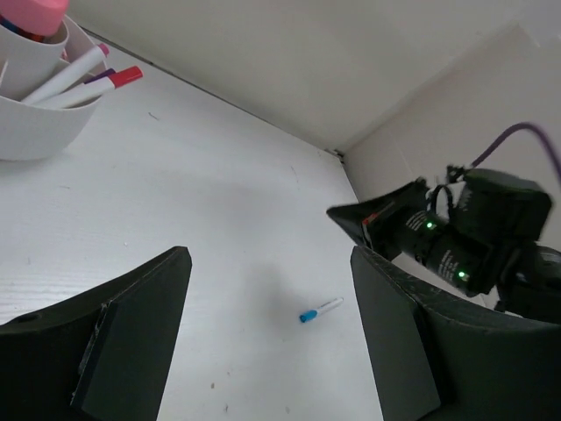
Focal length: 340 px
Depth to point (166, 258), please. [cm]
12.6 centimeters
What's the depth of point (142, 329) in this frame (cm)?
10.0 centimeters
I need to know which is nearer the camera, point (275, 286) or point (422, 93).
point (275, 286)
